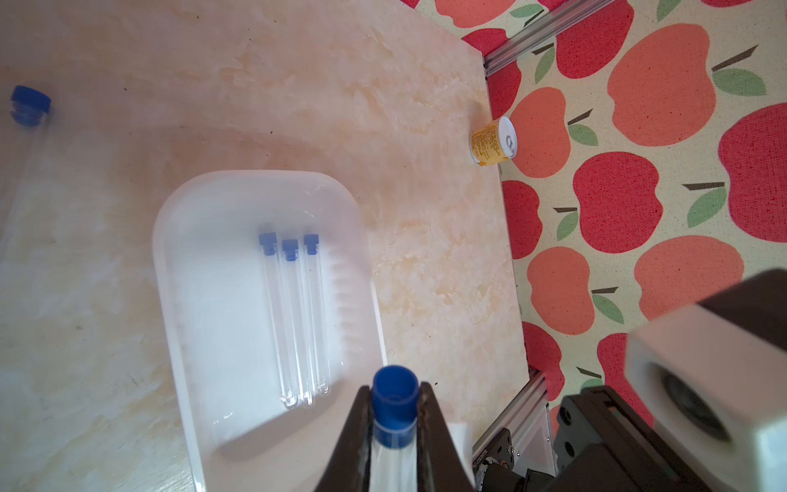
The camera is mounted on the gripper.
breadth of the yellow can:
3.7in
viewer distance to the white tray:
8.9in
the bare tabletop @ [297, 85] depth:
12.4in
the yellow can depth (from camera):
20.4in
